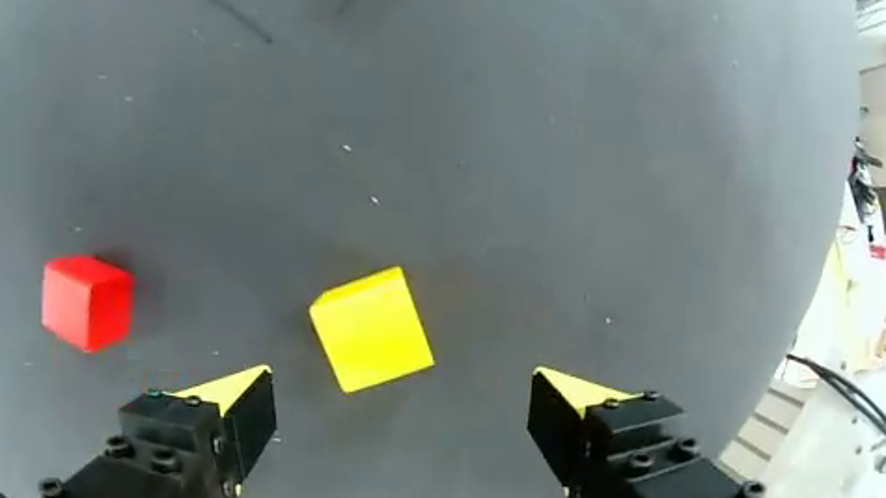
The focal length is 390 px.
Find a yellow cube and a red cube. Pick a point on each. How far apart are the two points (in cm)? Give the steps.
Yellow cube: pixel (368, 321), depth ≈ 11.2 cm
Red cube: pixel (86, 290), depth ≈ 11.1 cm
Gap across the image ≈ 10.8 cm
Depth gap = 11.2 - 11.1 = 0.1 cm
Distance = √(gap across the image² + depth gap²) = √(10.8² + 0.1²) = 10.8 cm
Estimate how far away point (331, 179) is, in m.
0.142
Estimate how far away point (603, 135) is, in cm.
14.6
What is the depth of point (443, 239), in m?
0.144
